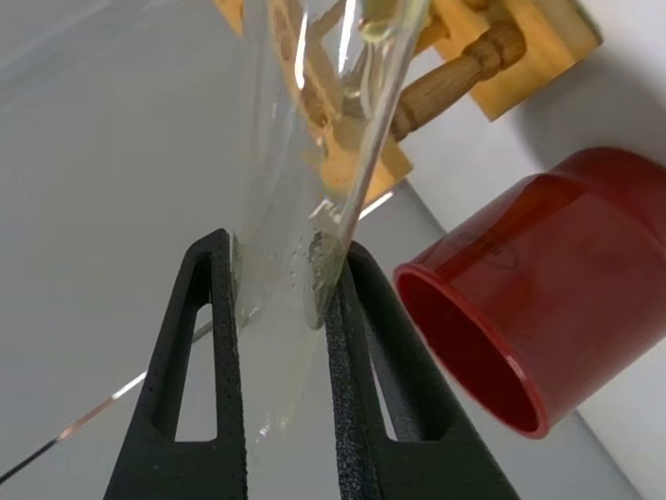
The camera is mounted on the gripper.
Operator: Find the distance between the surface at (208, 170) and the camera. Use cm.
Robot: 41.7
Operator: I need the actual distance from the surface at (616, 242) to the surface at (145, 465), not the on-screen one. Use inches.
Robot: 7.7
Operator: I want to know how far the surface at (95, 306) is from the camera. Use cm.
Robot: 39.5
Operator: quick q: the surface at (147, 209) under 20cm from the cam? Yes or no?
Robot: No.
